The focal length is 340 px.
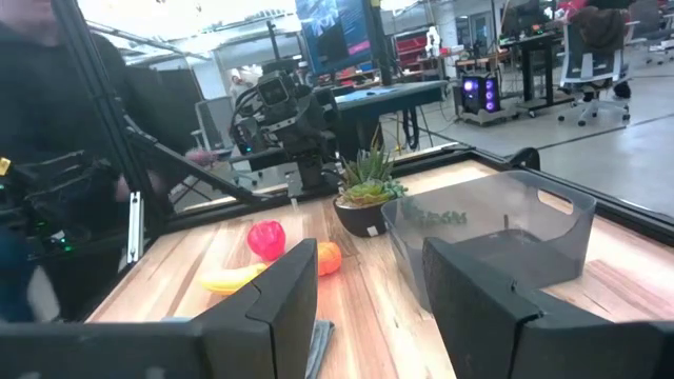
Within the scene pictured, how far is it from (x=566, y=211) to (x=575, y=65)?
13.382 ft

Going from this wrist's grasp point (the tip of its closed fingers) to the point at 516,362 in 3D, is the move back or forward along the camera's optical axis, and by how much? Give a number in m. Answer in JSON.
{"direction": "back", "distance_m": 0.050}

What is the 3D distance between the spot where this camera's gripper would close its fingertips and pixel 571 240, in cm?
30.9

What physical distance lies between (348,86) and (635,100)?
407.9 cm

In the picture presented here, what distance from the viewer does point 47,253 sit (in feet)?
2.39

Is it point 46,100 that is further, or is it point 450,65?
point 450,65

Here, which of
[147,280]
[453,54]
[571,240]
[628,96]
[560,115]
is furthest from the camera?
[453,54]

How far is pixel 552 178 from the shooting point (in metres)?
0.55

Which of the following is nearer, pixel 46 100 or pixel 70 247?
pixel 46 100

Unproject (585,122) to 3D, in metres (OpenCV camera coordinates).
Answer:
(2.604, -0.728, 3.577)

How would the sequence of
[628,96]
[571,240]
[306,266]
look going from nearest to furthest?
1. [306,266]
2. [571,240]
3. [628,96]

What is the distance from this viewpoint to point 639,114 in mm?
3386

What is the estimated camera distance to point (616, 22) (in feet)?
10.35

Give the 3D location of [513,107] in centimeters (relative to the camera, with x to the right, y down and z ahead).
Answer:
(217.6, -104.0, 422.8)

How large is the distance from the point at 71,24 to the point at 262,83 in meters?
0.37

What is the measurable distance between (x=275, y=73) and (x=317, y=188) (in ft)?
0.90

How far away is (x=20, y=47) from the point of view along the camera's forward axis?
0.67 m

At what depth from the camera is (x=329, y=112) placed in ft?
1.92

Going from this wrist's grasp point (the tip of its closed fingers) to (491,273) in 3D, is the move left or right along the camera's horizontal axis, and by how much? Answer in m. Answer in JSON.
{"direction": "right", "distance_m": 0.024}

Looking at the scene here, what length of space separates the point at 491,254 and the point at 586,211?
0.316ft

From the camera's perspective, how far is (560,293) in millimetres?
337

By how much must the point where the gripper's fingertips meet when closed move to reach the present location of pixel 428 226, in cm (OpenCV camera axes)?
(10.8, 2.8, 34.3)

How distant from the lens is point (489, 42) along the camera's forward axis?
4.44m

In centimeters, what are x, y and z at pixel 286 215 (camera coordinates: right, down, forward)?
(-10.5, 4.9, 70.2)

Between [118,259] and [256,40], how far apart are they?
13.319 ft

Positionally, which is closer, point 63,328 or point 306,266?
point 63,328

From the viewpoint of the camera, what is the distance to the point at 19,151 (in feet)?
2.26
